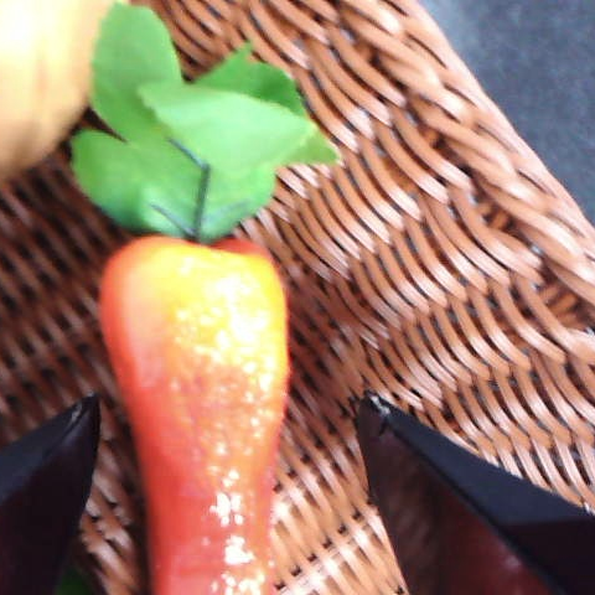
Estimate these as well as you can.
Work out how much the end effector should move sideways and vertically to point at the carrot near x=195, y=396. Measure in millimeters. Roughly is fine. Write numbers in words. Left: seven millimetres / up: fourteen millimetres
